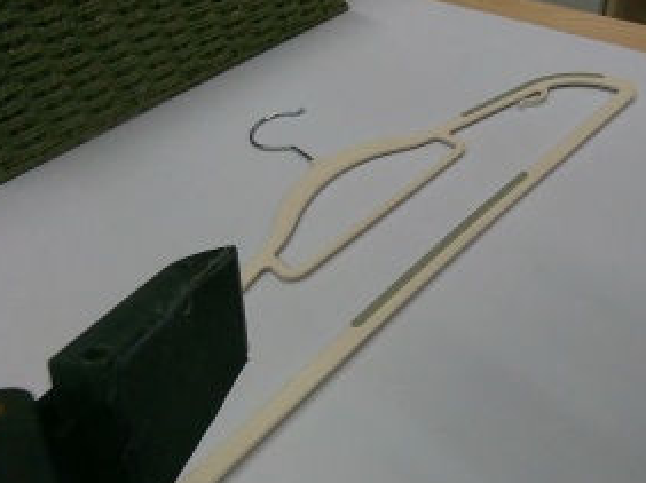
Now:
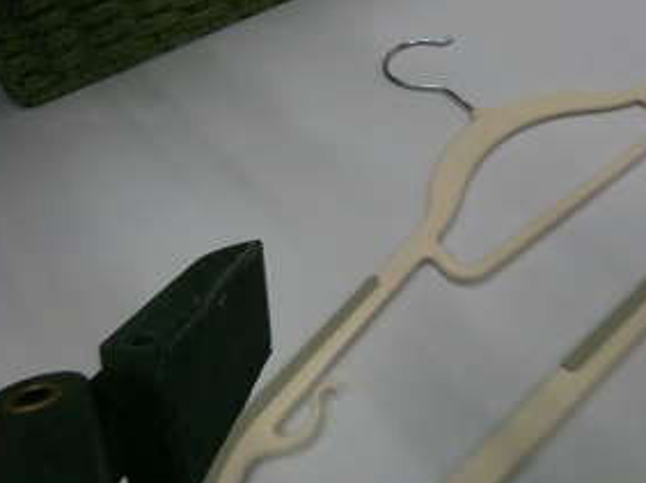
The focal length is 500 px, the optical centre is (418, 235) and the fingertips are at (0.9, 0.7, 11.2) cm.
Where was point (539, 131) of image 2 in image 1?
[361, 169]
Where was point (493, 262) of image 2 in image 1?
[315, 262]
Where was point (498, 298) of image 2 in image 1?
[317, 286]
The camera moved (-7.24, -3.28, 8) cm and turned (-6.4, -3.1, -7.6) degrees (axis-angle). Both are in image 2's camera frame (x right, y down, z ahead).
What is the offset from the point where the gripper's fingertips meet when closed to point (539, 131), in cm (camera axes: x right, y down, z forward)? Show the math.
In image 1: (361, 169)
Lens distortion: small
Without the rotation = (361, 169) rotated by (6.4, 3.1, 7.6) degrees = (400, 106)
Shift in x = 400 - 539 = -139 px
Pixels from centre = 400 - 418 = -18 px
Depth = (focal length · move right - pixels from centre · move ahead) / shift = (500 · (-7.24) - (-18) · 8) / (-139) = (-3620 - (-144)) / (-139) = -3476 / (-139) = 25.0 cm
Right of the camera = (x - centre x) · depth / focal length = (539 - 418) · 25.0 / 500 = 6.0 cm
Down from the camera = (y - centre y) · depth / focal length = (131 - 235) · 25.0 / 500 = -5.2 cm
Offset = (right, down, depth) - fingertips = (6.0, -5.2, 25.0) - (0.9, 0.7, 11.2) = (5.1, -5.9, 13.8) cm
Between the fingers? no
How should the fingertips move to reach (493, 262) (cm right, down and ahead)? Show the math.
In image 1: (315, 262)
Lens distortion: small
Without the rotation = (315, 262) rotated by (6.4, 3.1, 7.6) degrees = (344, 194)
Shift in x = 344 - 493 = -149 px
Pixels from centre = 344 - 418 = -74 px
Depth = (focal length · move right - pixels from centre · move ahead) / shift = (500 · (-7.24) - (-74) · 8) / (-149) = (-3620 - (-592)) / (-149) = -3028 / (-149) = 20.3 cm
Right of the camera = (x - centre x) · depth / focal length = (493 - 418) · 20.3 / 500 = 3.0 cm
Down from the camera = (y - centre y) · depth / focal length = (262 - 235) · 20.3 / 500 = 1.1 cm
Offset = (right, down, depth) - fingertips = (3.0, 1.1, 20.3) - (0.9, 0.7, 11.2) = (2.1, 0.4, 9.1) cm
Between the fingers? no
